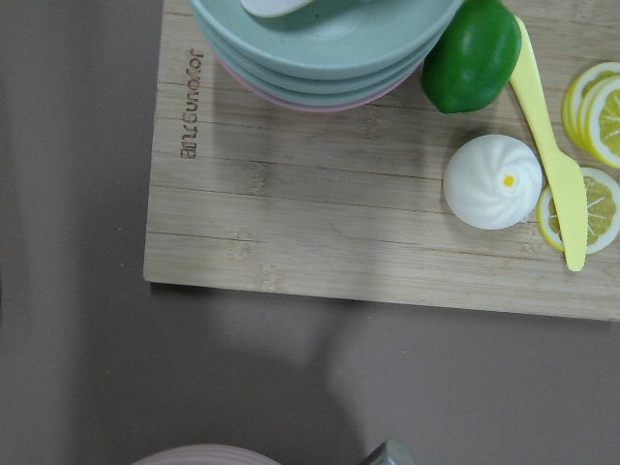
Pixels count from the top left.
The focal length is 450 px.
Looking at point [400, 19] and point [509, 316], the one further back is point [509, 316].
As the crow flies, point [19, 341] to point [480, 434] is 13.0 inches.
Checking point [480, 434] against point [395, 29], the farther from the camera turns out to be point [480, 434].
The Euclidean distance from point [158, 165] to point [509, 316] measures 10.2 inches.
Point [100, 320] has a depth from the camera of 12.3 inches.
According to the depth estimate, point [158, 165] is 11.6 inches from the camera.
